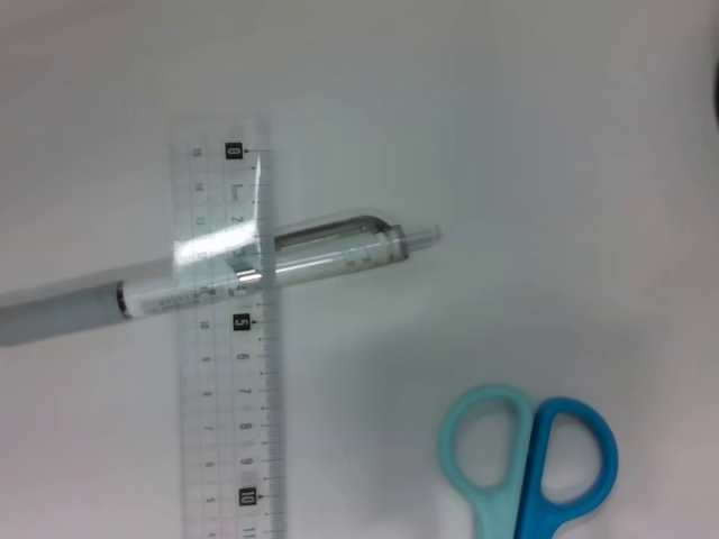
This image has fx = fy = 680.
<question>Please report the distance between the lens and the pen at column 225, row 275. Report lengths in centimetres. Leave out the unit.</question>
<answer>20.4</answer>
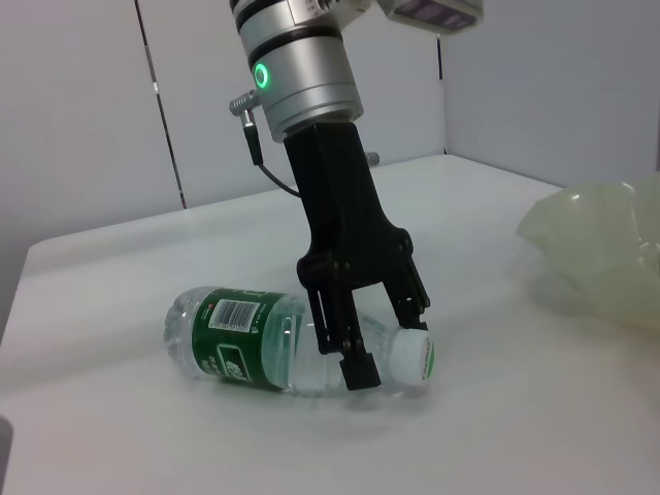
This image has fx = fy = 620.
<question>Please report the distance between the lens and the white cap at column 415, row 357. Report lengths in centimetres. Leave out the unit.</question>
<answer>35.5</answer>
